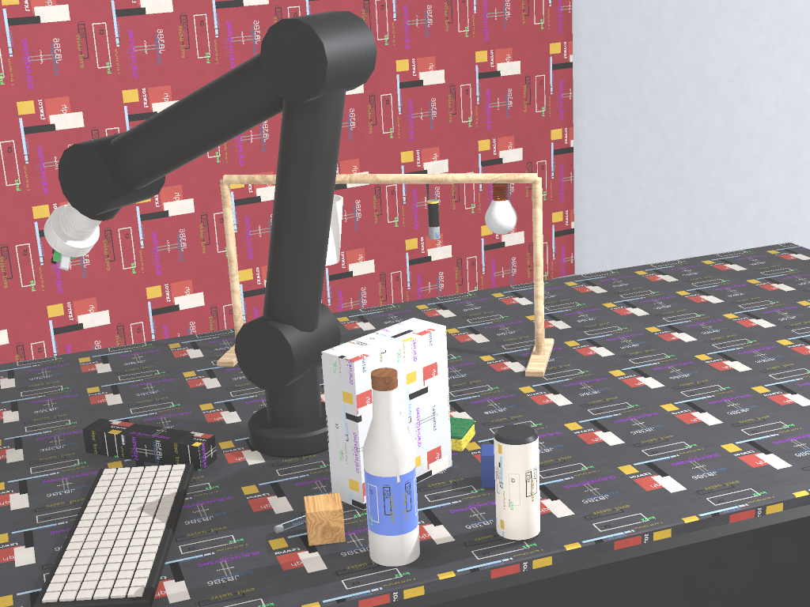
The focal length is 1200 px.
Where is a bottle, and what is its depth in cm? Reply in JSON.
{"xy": [390, 477], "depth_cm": 136.9}
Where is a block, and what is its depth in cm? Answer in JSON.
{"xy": [324, 518], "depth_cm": 145.3}
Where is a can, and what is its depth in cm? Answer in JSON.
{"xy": [516, 482], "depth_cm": 141.5}
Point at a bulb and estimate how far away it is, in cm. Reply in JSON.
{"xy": [501, 211], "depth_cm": 195.1}
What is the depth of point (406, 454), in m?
1.37
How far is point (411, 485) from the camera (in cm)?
138.6
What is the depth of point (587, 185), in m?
5.50
